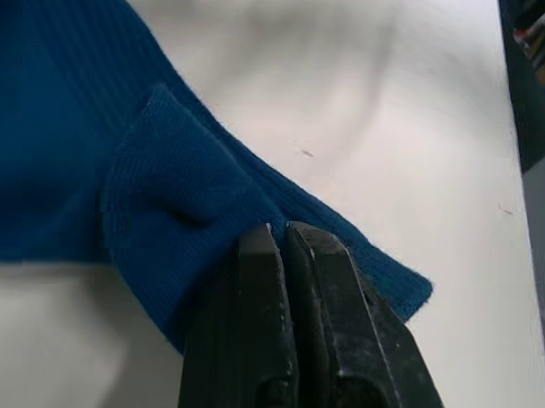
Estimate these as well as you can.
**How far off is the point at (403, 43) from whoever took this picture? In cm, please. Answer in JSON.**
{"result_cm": 26}

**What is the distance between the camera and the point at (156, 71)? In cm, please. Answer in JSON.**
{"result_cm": 12}

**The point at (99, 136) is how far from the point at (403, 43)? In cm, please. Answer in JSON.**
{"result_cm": 21}

